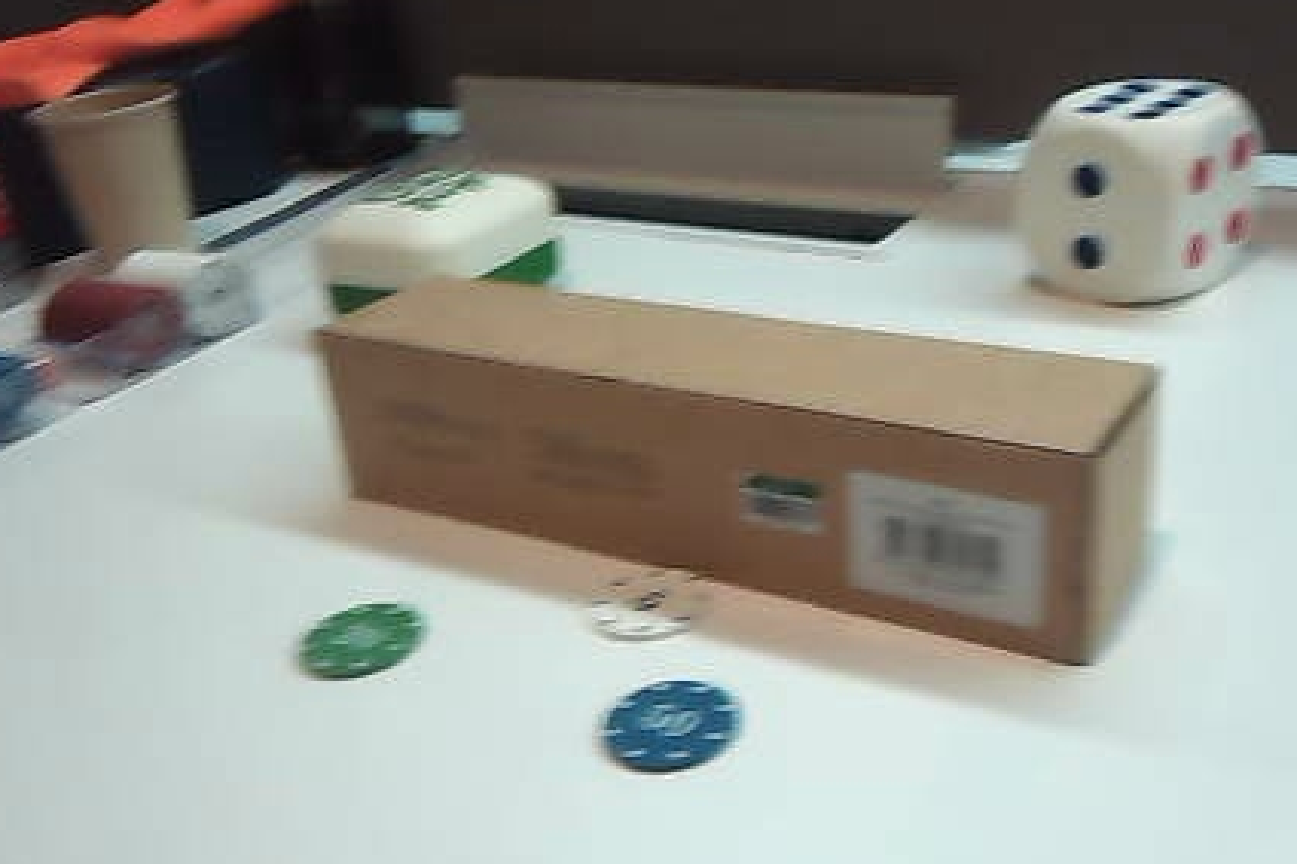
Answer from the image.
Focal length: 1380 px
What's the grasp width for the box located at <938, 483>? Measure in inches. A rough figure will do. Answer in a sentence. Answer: The true width of the box located at <938, 483> is 3 in.
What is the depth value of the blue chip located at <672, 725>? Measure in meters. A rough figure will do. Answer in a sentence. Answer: From the lens, the blue chip located at <672, 725> is about 0.38 m away.
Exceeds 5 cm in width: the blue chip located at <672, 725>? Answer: No
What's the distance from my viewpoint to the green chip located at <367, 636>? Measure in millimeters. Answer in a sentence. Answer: Looking through the camera, the green chip located at <367, 636> is about 436 mm away.
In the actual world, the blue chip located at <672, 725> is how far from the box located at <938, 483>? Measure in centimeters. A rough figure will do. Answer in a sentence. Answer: Going straight from the blue chip located at <672, 725> to the box located at <938, 483> covers 10 cm.
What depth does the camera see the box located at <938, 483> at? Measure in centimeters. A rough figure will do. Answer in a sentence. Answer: The estimated depth of the box located at <938, 483> from the camera is 39 cm.
